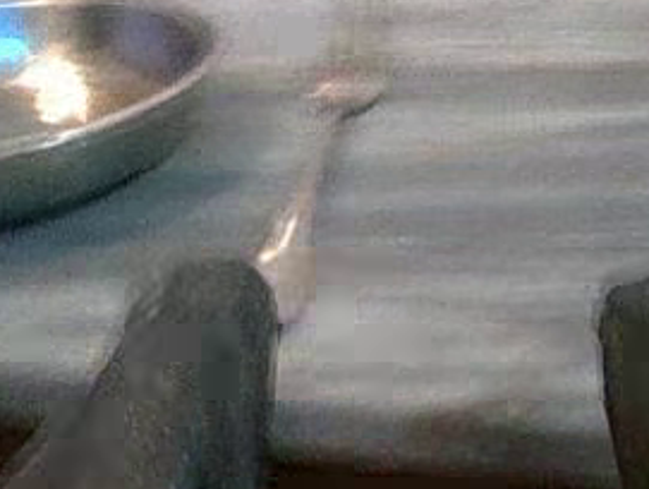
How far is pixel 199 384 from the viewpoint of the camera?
0.234ft

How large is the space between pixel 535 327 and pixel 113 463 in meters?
0.162

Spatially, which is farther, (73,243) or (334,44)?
(334,44)

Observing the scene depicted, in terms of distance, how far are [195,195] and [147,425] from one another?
218mm

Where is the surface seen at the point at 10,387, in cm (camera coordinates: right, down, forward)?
(-6.9, 3.1, 21.5)

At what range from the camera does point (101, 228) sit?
0.268m

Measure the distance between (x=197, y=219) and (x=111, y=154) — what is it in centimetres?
2.9

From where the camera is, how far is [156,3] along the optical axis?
0.340m

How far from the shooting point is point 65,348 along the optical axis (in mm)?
223

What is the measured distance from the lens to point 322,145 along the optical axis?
307 mm

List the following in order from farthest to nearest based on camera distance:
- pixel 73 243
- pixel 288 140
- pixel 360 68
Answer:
pixel 360 68 > pixel 288 140 > pixel 73 243

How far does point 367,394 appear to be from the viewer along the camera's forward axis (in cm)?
19.8

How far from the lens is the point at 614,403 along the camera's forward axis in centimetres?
10.2

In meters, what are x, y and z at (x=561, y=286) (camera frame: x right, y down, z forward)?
(0.055, 0.010, 0.225)

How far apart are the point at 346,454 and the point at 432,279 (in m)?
0.055

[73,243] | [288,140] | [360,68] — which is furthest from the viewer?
[360,68]

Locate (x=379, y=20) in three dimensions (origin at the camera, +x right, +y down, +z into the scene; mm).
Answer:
(24, -95, 417)

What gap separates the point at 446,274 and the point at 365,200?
0.046 meters

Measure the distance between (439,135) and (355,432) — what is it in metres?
0.136

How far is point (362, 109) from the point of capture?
0.330 metres

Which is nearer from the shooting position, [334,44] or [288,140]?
[288,140]

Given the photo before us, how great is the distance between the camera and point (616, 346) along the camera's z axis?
9.8cm

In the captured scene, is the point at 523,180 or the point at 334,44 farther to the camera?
the point at 334,44
